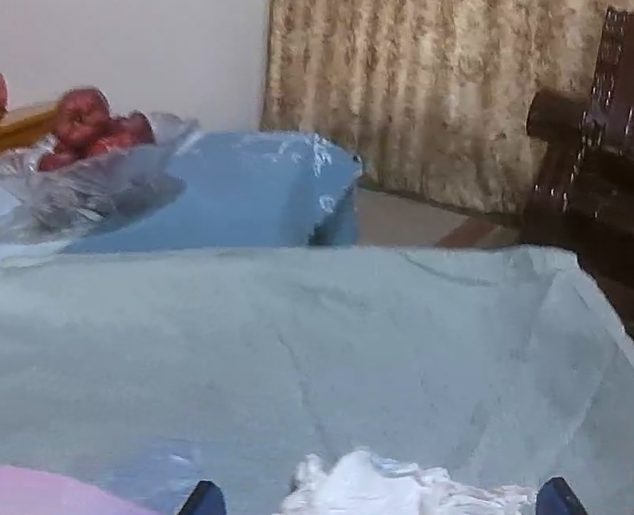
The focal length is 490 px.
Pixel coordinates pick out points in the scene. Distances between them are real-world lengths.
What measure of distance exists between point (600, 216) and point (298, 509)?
109.5 cm

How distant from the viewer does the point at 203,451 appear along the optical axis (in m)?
0.219

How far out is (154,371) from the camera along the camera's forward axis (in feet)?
0.899

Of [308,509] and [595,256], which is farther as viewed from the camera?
[595,256]

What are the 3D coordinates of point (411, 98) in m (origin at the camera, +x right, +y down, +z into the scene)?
(0.386, -0.699, 2.013)

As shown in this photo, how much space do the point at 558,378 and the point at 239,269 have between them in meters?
0.223

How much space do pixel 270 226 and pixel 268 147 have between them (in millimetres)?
337

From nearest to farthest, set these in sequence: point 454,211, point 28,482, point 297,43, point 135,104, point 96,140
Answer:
point 28,482, point 96,140, point 135,104, point 454,211, point 297,43

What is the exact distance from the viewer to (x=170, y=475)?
20.4 cm

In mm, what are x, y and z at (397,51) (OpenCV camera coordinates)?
(316, -905, 1970)

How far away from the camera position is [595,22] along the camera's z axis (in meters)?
1.439

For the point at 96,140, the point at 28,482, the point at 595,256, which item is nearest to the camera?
the point at 28,482

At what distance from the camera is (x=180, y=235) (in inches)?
18.80

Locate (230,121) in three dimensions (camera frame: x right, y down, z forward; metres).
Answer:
(-0.422, -0.665, 2.289)

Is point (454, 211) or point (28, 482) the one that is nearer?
point (28, 482)

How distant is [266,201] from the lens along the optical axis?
56.7 centimetres

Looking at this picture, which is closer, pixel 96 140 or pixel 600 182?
pixel 96 140

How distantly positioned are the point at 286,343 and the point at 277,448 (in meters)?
0.081

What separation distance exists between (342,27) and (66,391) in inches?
84.28

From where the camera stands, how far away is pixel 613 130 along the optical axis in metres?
1.357

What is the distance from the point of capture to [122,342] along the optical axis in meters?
0.301

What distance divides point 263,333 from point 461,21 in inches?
74.87

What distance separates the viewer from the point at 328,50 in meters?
2.143
